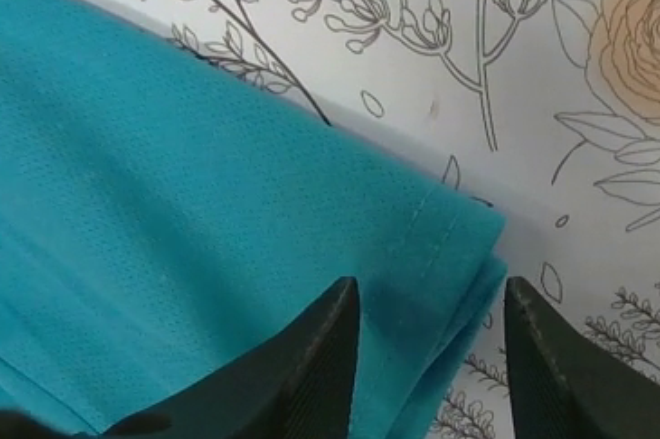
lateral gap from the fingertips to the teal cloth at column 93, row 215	left by 7.9 centimeters
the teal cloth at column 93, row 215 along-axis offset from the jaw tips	2.2 centimeters
